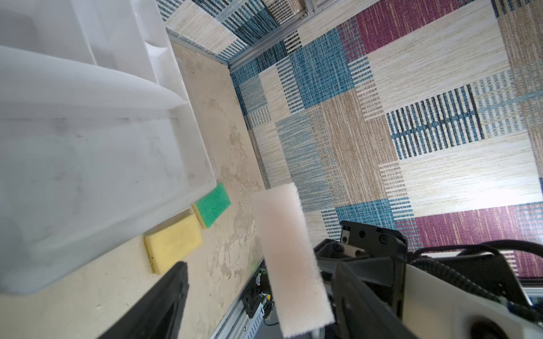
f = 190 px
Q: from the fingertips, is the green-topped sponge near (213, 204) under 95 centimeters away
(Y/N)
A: Y
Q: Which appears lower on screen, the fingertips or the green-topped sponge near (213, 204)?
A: The fingertips are lower in the picture.
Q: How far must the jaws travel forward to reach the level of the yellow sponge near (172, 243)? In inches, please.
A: Something like 8.2 inches.
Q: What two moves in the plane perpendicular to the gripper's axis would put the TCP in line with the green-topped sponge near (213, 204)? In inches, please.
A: The alignment correction needed for the green-topped sponge near (213, 204) in the end effector's frame is 5.1 inches left and 8.9 inches down.
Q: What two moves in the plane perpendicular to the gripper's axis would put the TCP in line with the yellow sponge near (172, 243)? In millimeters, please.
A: To line the gripper up with the yellow sponge near (172, 243) in its own frame, it should move 178 millimeters left and 212 millimeters down.
